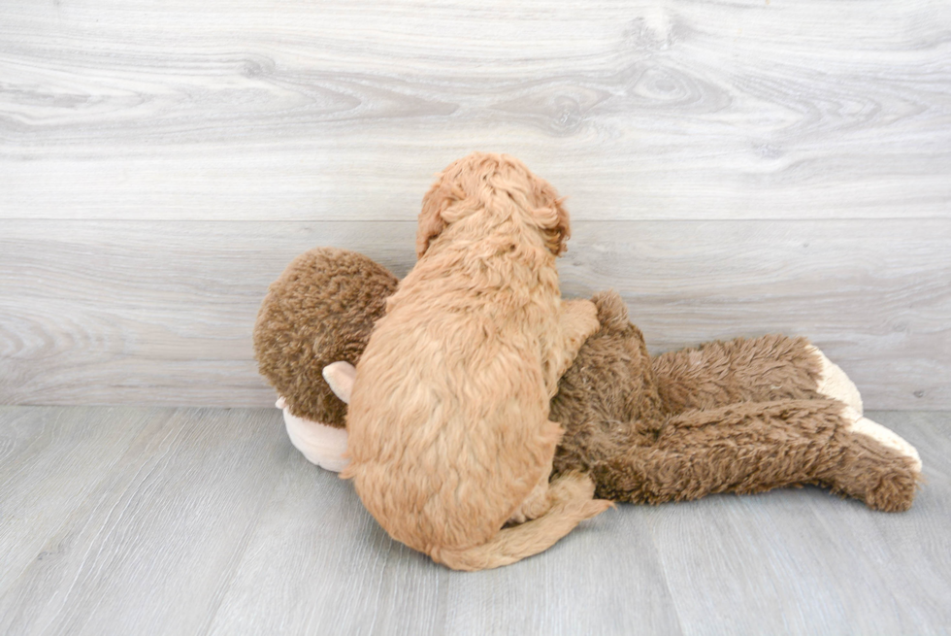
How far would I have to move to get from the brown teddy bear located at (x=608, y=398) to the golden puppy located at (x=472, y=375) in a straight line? ~15.4cm
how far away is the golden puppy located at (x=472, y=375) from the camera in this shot ~60.7cm
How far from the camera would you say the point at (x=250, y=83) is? ~75.7cm
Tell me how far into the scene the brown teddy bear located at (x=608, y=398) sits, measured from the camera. ~70.9cm
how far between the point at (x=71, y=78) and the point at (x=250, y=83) ~16.4cm
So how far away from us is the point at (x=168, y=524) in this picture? ~70.0cm
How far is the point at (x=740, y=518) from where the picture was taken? ~68.6cm
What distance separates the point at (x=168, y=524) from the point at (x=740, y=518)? ~46.0cm
